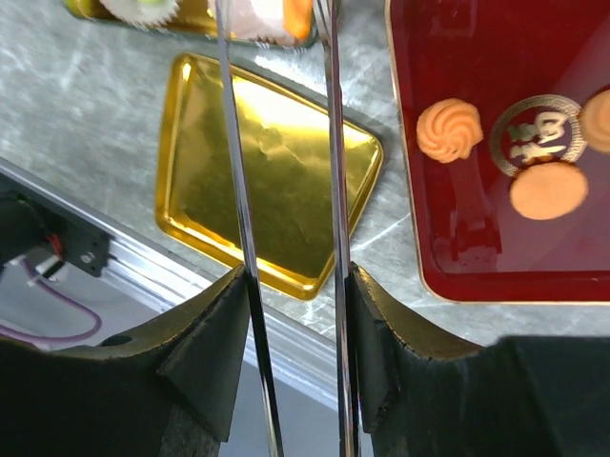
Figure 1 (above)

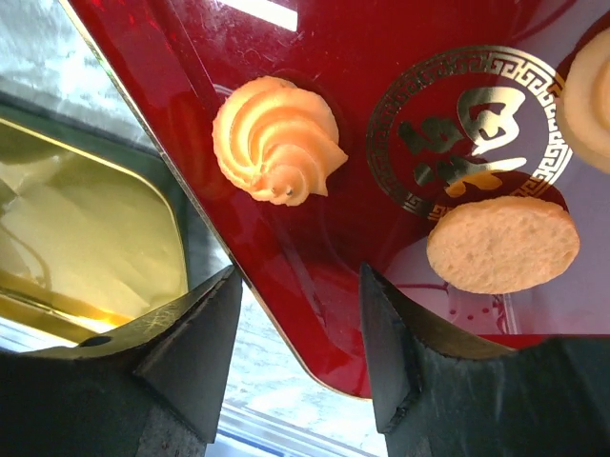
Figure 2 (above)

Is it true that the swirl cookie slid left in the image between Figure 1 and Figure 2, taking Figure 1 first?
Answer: yes
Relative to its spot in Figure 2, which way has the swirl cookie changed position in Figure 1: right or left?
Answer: right
